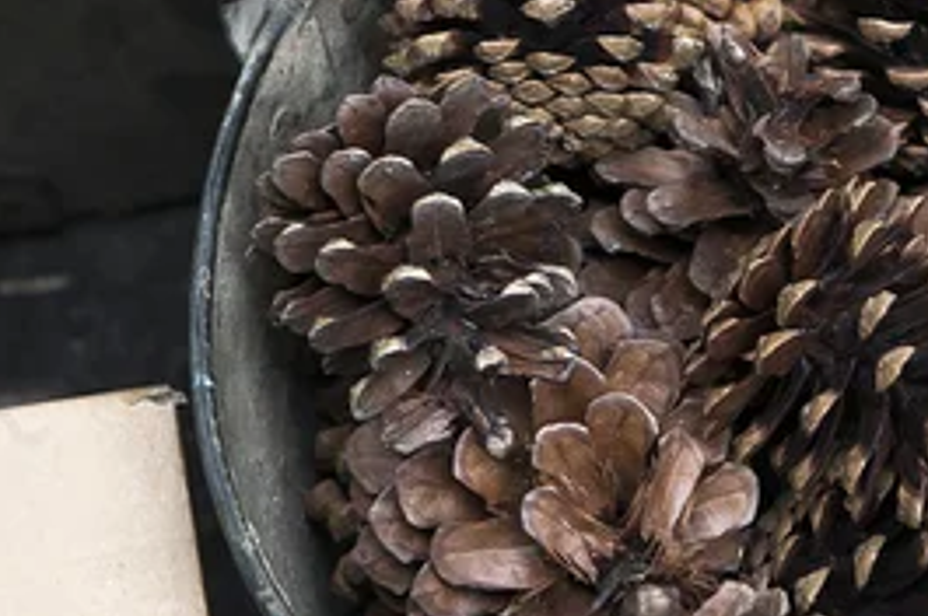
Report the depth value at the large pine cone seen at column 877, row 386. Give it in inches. 25.7
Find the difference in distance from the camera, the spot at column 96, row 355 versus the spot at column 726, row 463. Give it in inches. 10.6
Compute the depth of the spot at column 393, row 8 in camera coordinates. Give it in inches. 27.3
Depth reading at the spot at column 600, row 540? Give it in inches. 25.2
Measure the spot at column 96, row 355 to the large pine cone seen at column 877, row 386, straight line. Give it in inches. 13.0
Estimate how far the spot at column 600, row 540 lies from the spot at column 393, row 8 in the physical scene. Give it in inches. 4.7
